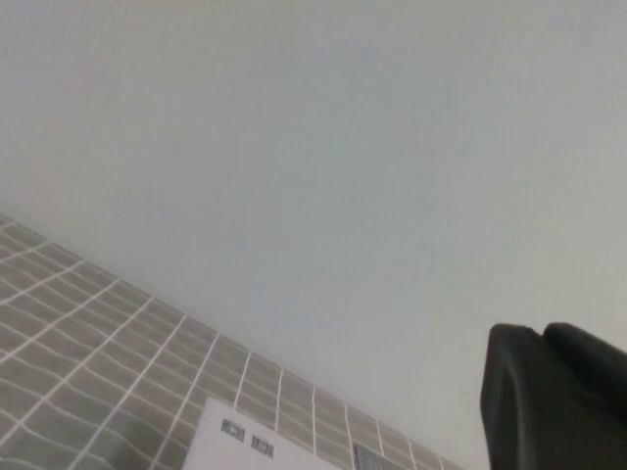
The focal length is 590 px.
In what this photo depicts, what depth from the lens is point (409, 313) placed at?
2.556 feet

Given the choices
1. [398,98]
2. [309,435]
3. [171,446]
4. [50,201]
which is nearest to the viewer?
[171,446]

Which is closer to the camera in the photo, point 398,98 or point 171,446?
point 171,446

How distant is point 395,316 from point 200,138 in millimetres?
339

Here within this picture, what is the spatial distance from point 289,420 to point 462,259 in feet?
0.967

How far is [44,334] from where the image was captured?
55.0 cm

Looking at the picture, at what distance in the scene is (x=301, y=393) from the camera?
2.449 ft

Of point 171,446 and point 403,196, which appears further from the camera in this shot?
point 403,196

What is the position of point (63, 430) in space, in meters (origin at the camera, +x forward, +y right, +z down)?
(0.437, -0.178, 0.137)

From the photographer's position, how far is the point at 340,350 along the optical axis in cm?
79.6

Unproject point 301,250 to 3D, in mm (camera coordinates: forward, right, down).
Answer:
(764, -8, 9)

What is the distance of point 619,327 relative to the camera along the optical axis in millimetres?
767

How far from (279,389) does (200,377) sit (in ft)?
0.395

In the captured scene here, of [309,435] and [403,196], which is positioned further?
[403,196]

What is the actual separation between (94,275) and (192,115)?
23.5 cm

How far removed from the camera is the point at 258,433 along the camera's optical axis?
465 millimetres

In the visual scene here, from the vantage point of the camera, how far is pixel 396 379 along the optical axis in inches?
31.55

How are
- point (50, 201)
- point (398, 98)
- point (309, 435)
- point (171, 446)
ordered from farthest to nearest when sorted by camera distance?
point (50, 201) > point (398, 98) > point (309, 435) > point (171, 446)

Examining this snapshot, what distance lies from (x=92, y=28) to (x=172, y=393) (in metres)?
0.438

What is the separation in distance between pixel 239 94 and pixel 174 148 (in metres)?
0.106

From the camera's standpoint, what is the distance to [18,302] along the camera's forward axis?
582 mm

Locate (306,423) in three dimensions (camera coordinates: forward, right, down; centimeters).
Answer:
(67.1, -0.1, 20.4)

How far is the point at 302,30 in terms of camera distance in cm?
69.1
